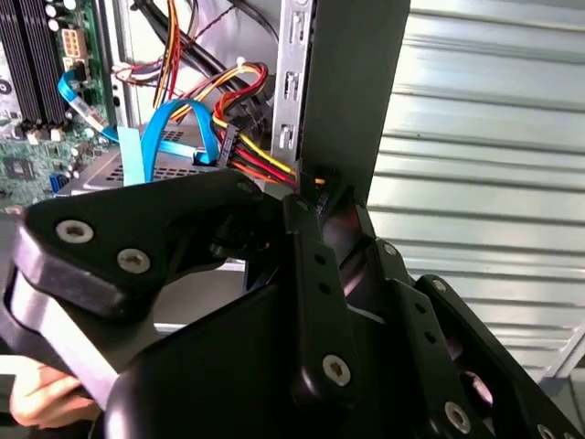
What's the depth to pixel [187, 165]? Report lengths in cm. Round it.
24 cm.
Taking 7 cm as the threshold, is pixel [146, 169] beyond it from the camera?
Yes.
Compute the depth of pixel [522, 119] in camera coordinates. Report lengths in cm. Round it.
34 cm.
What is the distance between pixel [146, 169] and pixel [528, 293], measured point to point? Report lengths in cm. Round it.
48 cm.
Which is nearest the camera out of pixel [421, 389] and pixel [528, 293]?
Pixel [421, 389].
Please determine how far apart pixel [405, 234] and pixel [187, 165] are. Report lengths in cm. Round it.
26 cm.
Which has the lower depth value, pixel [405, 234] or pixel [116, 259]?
Pixel [116, 259].
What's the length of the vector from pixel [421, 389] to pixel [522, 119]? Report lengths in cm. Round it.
35 cm.
